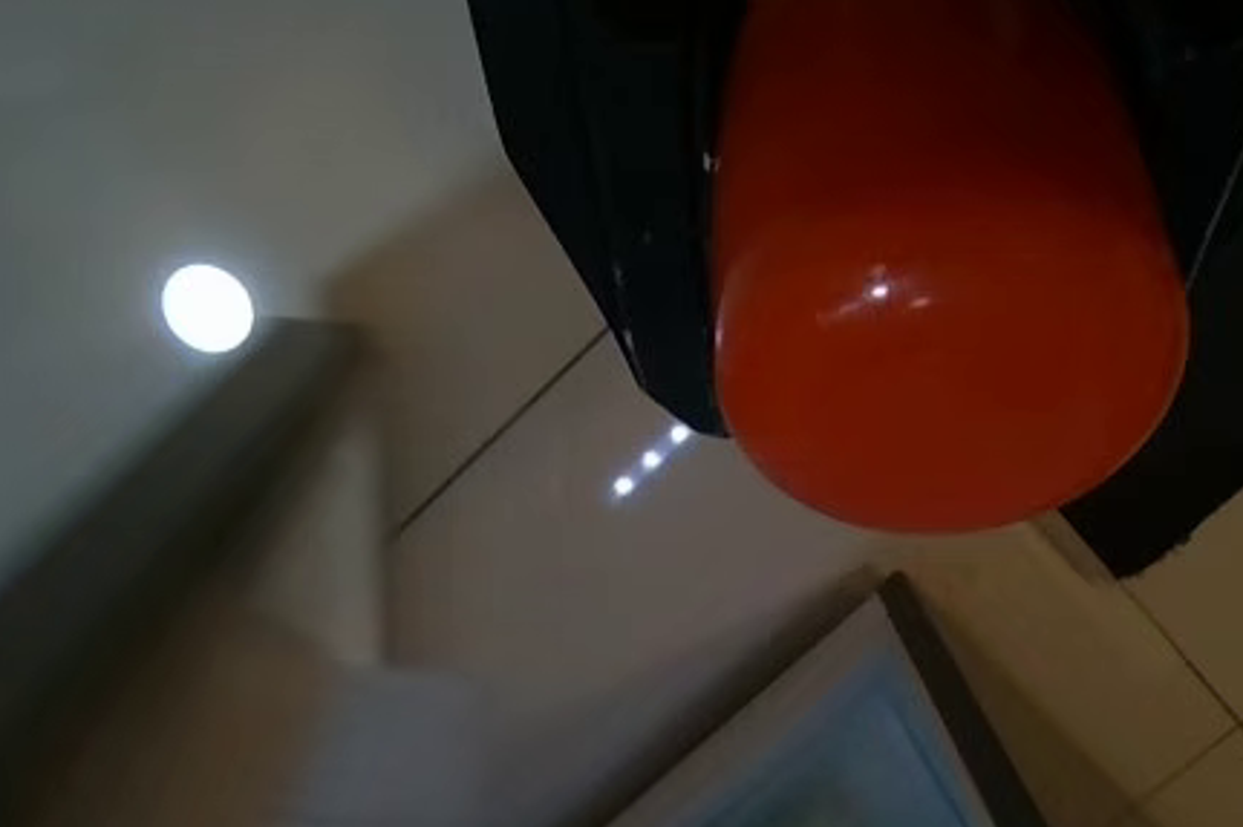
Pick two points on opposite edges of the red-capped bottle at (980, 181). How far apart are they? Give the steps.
True span ≈ 2.4 cm
Edges: (713, 181), (1152, 181)
Span in the image = 1152 − 713 = 439 px
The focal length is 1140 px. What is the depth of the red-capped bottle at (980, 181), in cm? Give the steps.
Distance from the camera = focal length × true span ÷ span in the image = 1140 × 2.4 ÷ 439 = 6.2 cm
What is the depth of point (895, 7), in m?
0.063
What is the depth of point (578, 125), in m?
0.068
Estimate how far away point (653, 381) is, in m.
0.085
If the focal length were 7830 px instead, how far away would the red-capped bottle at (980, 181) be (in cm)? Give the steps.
Distance from the camera = focal length × true span ÷ span in the image = 7830 × 2.4 ÷ 439 = 42.8 cm
